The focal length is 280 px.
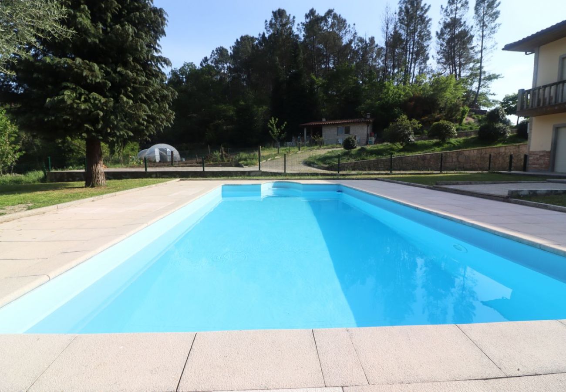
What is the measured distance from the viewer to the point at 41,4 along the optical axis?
20.5ft

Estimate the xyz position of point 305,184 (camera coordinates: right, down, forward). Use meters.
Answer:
(0.98, -0.52, 12.48)

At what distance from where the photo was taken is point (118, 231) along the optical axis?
4.45 metres

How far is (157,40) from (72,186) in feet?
22.3

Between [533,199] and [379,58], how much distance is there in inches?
1695

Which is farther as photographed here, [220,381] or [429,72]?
[429,72]

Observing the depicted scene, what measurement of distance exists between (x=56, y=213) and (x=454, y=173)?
1803cm

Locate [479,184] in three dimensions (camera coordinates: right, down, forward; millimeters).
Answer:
(6681, -377, 9680)

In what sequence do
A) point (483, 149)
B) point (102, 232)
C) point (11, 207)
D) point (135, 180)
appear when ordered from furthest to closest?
point (483, 149) → point (135, 180) → point (11, 207) → point (102, 232)

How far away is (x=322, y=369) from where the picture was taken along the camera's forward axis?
159 centimetres

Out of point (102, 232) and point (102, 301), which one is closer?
point (102, 301)

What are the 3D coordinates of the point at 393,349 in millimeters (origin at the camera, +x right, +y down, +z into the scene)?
(692, 959, 1779)

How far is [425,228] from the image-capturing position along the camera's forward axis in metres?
5.80

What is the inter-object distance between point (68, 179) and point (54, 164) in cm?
1840

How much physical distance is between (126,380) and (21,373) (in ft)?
2.02

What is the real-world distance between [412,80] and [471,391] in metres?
46.9

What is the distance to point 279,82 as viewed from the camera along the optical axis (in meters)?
39.5

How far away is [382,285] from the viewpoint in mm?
3725

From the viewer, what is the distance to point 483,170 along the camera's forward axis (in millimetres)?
17656

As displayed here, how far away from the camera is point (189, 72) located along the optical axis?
154 ft

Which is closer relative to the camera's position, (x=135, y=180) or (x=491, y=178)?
(x=491, y=178)

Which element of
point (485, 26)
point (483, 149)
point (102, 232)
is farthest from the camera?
point (485, 26)

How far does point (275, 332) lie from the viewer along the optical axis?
1.98 meters
